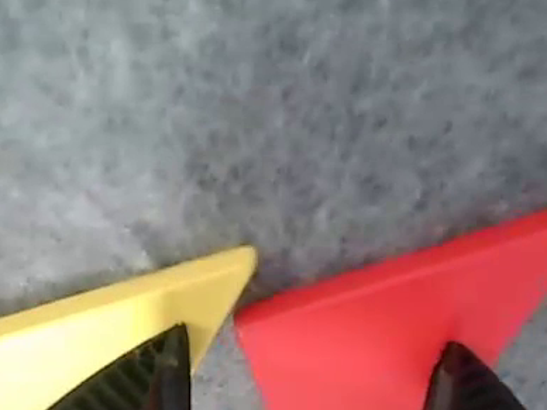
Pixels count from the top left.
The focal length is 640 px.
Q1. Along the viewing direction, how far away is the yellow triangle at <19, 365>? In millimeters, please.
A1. 118

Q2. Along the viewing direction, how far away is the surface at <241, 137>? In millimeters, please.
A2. 110

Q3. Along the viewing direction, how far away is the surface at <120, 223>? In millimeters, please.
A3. 116

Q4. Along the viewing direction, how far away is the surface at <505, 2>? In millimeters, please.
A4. 104

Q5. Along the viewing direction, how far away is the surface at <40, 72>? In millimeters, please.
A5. 105

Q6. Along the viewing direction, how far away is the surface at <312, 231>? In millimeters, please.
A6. 117

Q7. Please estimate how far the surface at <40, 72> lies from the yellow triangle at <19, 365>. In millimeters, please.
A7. 55

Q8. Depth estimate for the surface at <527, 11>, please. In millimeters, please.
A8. 104

